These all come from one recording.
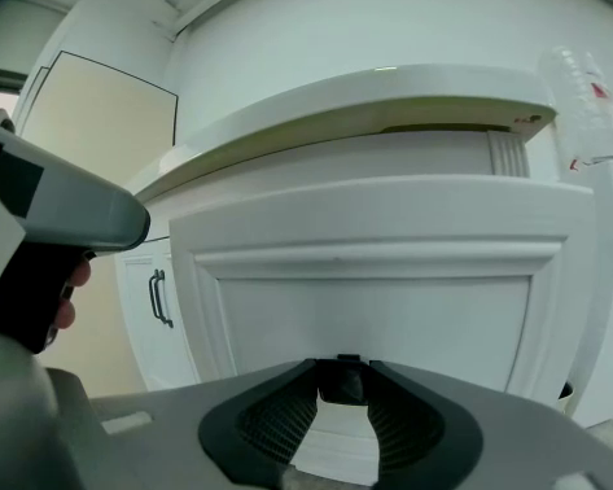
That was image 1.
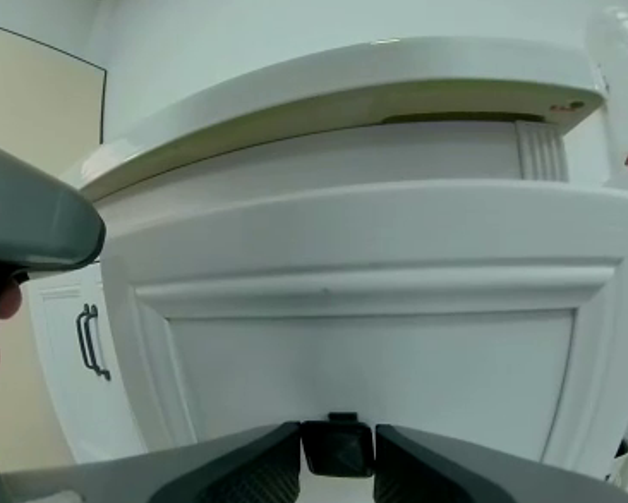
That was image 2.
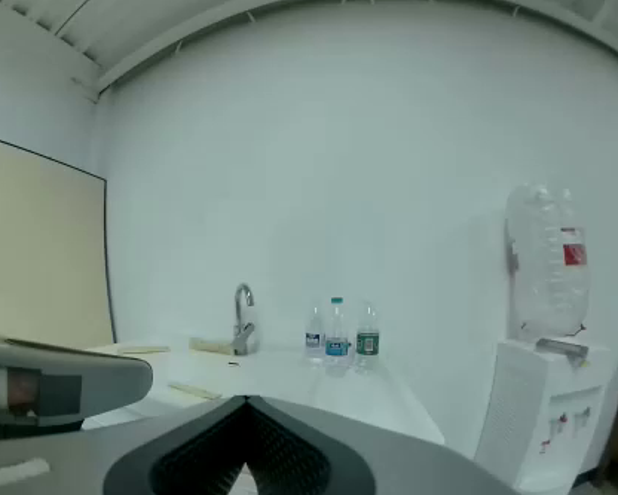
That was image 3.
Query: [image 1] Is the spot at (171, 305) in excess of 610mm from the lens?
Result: No
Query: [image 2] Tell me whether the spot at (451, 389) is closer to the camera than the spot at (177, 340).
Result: Yes
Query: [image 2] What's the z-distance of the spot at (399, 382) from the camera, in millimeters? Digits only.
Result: 103
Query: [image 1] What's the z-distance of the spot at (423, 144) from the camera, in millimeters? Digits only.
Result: 188
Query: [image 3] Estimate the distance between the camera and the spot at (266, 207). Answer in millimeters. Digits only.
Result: 854
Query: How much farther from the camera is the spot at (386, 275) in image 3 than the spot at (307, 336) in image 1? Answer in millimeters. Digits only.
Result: 633
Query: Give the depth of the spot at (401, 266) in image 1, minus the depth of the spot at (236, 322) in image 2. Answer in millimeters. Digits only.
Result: -26
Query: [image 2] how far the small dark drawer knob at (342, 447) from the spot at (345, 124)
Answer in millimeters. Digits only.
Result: 252
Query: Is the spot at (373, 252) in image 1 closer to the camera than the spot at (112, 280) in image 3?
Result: Yes
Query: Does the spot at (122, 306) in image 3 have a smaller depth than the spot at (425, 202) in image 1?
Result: No
